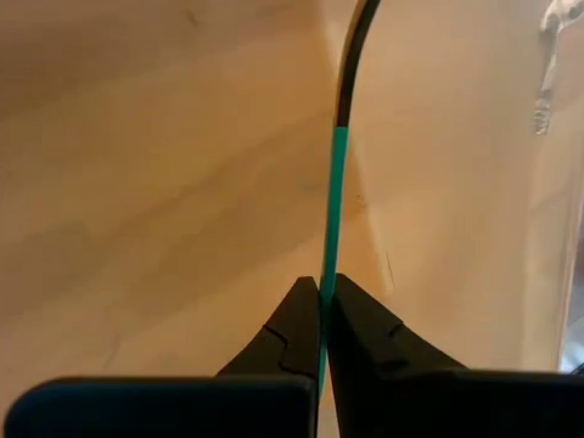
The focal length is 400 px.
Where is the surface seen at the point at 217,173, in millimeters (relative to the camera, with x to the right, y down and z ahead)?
(-22, -13, 113)

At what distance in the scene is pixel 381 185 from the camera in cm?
14.4

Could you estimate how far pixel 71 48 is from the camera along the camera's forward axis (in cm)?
8.6

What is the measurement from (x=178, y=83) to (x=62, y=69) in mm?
26

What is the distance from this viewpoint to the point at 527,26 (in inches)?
5.69

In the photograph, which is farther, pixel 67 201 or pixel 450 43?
pixel 450 43

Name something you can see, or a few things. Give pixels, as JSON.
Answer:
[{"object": "thin green-and-black strip", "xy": [336, 183]}]

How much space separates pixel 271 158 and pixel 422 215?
0.075 metres

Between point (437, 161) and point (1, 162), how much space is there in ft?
0.456

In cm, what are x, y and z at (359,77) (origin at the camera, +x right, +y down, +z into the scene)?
(2.1, -4.4, 12.3)

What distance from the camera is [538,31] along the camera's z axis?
0.484ft

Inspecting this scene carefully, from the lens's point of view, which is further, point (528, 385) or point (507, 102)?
point (507, 102)

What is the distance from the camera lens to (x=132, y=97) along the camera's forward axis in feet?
0.314

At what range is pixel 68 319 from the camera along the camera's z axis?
0.110 meters

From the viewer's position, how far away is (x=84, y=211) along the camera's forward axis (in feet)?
0.331

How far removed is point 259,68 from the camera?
0.350 ft

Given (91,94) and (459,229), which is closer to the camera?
(91,94)

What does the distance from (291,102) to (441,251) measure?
0.334 ft
